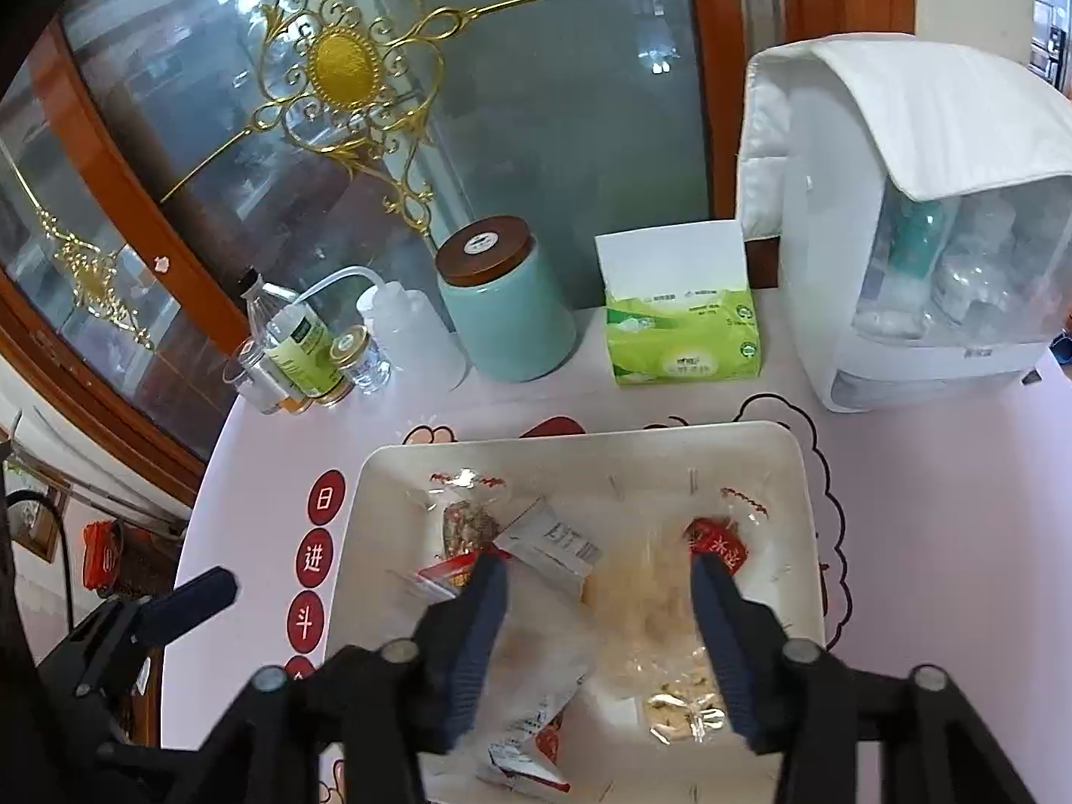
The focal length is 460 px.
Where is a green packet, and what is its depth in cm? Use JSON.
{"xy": [699, 336], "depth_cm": 36.3}
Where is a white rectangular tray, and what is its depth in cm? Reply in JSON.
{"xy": [632, 782], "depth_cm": 25.2}
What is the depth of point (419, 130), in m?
0.322
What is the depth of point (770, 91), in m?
0.237
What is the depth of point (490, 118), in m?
0.326
